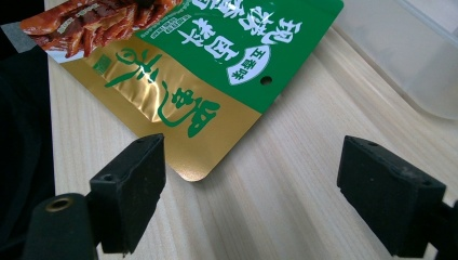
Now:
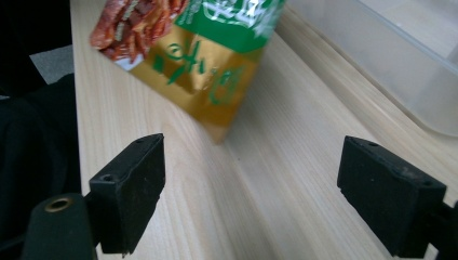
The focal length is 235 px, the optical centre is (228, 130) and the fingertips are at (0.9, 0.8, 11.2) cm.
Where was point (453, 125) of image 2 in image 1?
[449, 107]
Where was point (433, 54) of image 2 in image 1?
[439, 29]
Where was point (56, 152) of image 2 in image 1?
[28, 127]
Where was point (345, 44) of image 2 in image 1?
[342, 20]
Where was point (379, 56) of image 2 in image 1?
[378, 33]
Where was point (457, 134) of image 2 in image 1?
[451, 117]
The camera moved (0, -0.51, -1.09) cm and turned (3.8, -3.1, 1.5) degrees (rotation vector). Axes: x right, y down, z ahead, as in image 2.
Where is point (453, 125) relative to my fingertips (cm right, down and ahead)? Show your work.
Same point in image 1: (449, 107)
Lens distortion: small
Without the rotation = (449, 107) rotated by (-3.8, 3.1, -1.5) degrees = (472, 116)
Shift in x = 472 - 453 = 19 px
Pixels from centre = 472 - 228 = 244 px
Depth = (focal length * move right - pixels from centre * move ahead) / shift = (235 * 0 - 244 * (-1.09)) / 19 = (0 - (-265.96)) / 19 = 265.96 / 19 = 14.0 cm
Right of the camera = (x - centre x) * depth / focal length = (453 - 228) * 14.0 / 235 = 13.4 cm
Down from the camera = (y - centre y) * depth / focal length = (125 - 130) * 14.0 / 235 = -0.3 cm
Offset = (right, down, depth) - fingertips = (13.4, -0.3, 14.0) - (0.9, 0.8, 11.2) = (12.5, -1.1, 2.8) cm
Between the fingers? no
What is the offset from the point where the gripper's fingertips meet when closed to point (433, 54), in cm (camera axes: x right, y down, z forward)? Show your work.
Same point in image 1: (439, 29)
Lens distortion: small
Without the rotation = (439, 29) rotated by (-3.8, 3.1, -1.5) degrees = (454, 37)
Shift in x = 454 - 433 = 21 px
Pixels from centre = 454 - 228 = 226 px
Depth = (focal length * move right - pixels from centre * move ahead) / shift = (235 * 0 - 226 * (-1.09)) / 21 = (0 - (-246.34)) / 21 = 246.34 / 21 = 11.7 cm
Right of the camera = (x - centre x) * depth / focal length = (433 - 228) * 11.7 / 235 = 10.2 cm
Down from the camera = (y - centre y) * depth / focal length = (54 - 130) * 11.7 / 235 = -3.8 cm
Offset = (right, down, depth) - fingertips = (10.2, -3.8, 11.7) - (0.9, 0.8, 11.2) = (9.3, -4.6, 0.5) cm
Between the fingers? no
